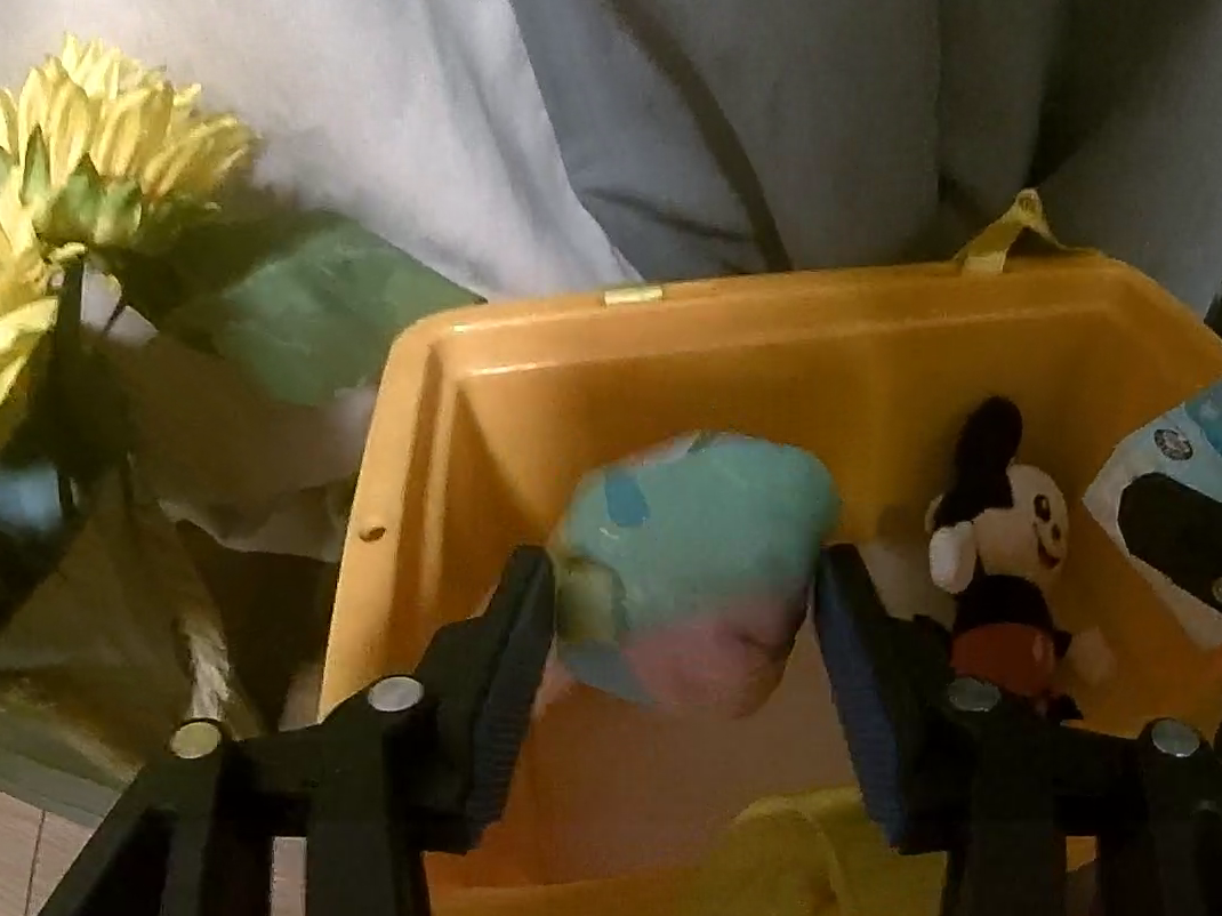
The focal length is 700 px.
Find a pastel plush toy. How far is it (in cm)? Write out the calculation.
Location: (692, 579)
Edges: (553, 564), (812, 582)
Apparent span = sqrt((812 - 553)**2 + (582 - 564)**2) = 260 px
Real span ~ 4.2 cm
Depth = focal length * real span / apparent span = 700 * 4.2 / 260 = 11.3 cm
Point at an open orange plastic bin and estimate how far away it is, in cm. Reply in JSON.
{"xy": [645, 385], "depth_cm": 23.6}
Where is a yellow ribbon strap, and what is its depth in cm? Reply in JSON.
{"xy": [772, 885], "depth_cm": 8.4}
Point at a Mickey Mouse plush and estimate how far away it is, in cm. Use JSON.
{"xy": [1007, 555], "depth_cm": 24.0}
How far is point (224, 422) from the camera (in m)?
0.25
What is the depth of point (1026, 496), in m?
0.25
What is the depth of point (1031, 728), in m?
0.07
